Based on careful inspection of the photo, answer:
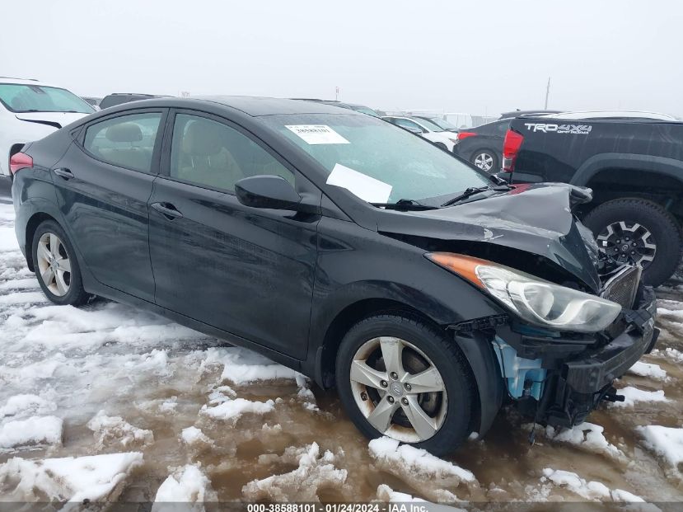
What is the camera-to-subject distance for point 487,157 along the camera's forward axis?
10.7 meters

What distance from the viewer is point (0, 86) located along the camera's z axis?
8035mm

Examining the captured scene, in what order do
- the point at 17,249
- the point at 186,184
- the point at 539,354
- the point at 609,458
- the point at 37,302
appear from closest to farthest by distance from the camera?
1. the point at 539,354
2. the point at 609,458
3. the point at 186,184
4. the point at 37,302
5. the point at 17,249

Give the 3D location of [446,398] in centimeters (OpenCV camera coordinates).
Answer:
(45, 61, 224)

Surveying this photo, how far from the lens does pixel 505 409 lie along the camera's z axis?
2831 millimetres

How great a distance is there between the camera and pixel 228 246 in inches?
110

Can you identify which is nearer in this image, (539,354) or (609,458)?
(539,354)

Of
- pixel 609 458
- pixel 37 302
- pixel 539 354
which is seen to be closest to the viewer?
pixel 539 354

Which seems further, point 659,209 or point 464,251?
point 659,209

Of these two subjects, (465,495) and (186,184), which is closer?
(465,495)

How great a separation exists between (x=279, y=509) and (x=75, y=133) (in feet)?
9.76

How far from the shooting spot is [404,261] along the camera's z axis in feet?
7.45

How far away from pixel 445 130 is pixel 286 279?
15.0 metres

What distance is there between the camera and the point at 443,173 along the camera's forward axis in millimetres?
3173

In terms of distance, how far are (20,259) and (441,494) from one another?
4.75 m

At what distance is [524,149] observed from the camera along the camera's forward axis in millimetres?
4916

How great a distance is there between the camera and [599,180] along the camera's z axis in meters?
4.68

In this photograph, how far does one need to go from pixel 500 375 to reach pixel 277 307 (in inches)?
44.3

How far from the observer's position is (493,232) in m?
2.25

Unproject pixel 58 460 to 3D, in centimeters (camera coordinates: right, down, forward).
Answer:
(-125, 90, 233)

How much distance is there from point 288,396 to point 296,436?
36cm

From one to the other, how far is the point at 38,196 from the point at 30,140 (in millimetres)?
4528

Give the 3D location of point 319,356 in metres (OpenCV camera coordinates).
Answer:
(-0.11, 0.49, 2.57)
